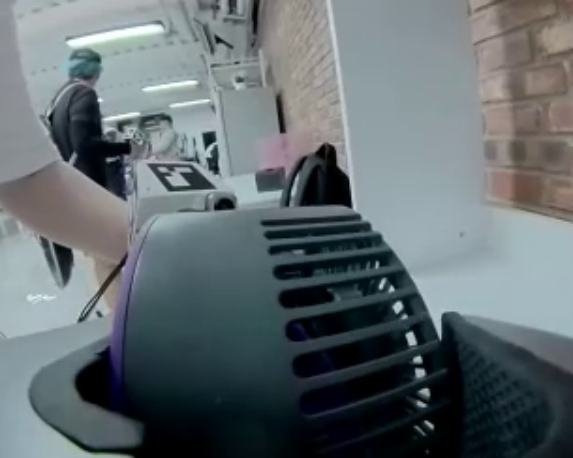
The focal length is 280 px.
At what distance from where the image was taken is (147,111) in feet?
12.776

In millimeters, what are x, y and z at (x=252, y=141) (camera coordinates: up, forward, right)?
(822, 2603, -329)

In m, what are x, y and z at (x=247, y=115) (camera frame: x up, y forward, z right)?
(1.064, 2.532, -0.386)

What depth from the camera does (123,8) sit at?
7.848 feet

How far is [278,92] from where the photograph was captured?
8.380 feet

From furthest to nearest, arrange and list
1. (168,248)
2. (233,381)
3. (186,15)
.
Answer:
(186,15) > (168,248) > (233,381)

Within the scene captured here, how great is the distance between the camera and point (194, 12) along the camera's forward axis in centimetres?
293.8

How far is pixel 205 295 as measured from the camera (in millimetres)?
85

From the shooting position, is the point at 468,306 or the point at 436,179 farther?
the point at 436,179

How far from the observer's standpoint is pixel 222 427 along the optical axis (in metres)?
0.067

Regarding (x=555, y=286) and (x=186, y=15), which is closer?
(x=555, y=286)

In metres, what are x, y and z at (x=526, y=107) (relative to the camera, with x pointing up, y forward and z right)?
(0.184, 0.349, 0.399)

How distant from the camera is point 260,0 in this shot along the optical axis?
2634 millimetres

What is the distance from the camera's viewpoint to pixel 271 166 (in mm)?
1923

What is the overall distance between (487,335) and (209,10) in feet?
13.653

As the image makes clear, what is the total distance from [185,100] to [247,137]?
205.4 cm

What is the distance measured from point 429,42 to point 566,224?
329 mm

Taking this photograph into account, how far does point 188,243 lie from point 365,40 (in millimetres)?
374

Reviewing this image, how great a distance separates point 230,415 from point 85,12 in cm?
403.1

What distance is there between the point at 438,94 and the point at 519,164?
0.207m

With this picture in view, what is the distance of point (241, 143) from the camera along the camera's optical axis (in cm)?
258.5

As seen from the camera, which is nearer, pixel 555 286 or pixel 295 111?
pixel 555 286

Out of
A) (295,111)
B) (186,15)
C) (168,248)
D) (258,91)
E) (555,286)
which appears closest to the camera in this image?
(168,248)
